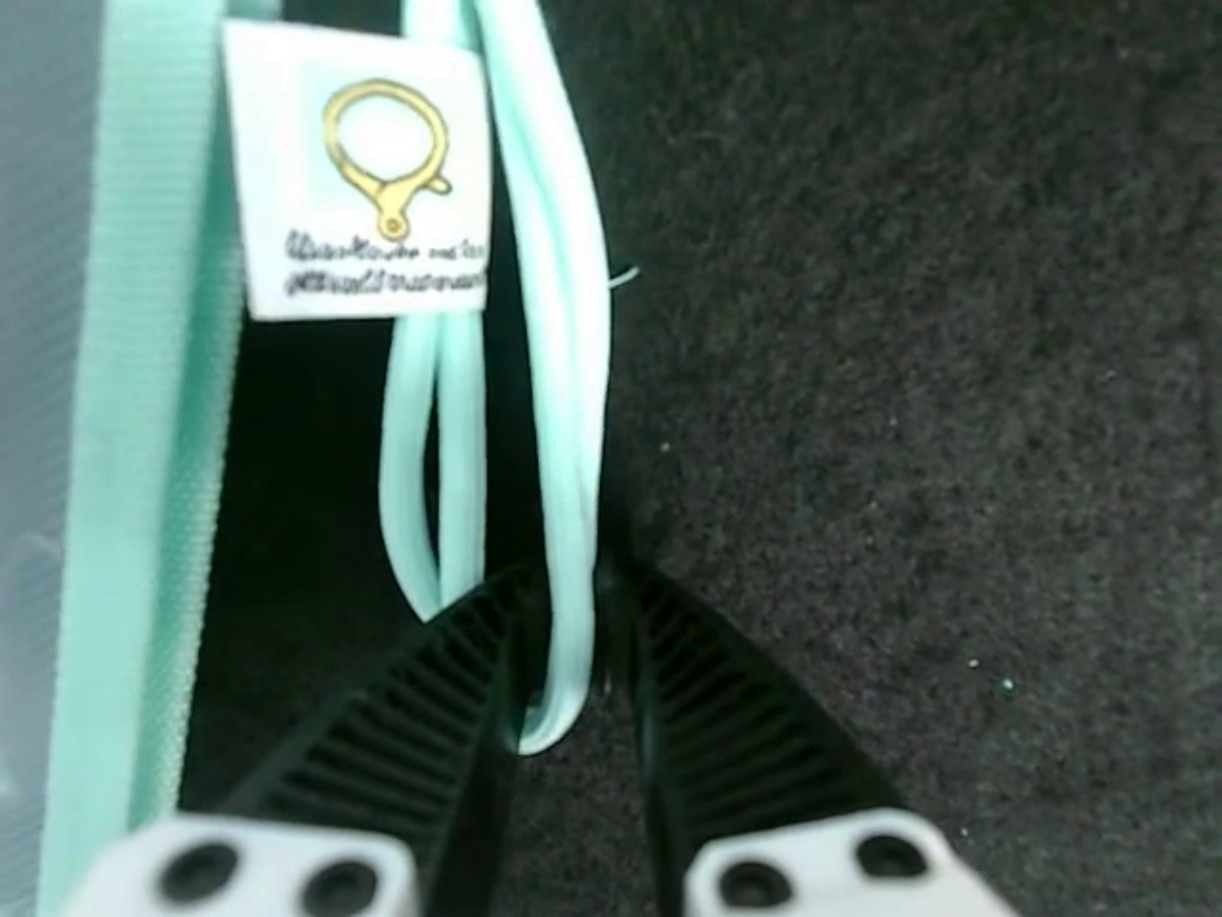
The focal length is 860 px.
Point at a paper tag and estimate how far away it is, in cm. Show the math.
Pixel: (363, 134)
Endpoints: (238, 170), (490, 161)
Size in pixels = √((490 - 238)² + (170 - 161)²) = 252 px
Actual size ≈ 2.9 cm
Distance = focal length · actual size / size in pixels = 860 · 2.9 / 252 = 9.9 cm
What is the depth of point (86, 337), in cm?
10.7
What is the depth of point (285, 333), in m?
0.127
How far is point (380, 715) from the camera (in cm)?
9.8
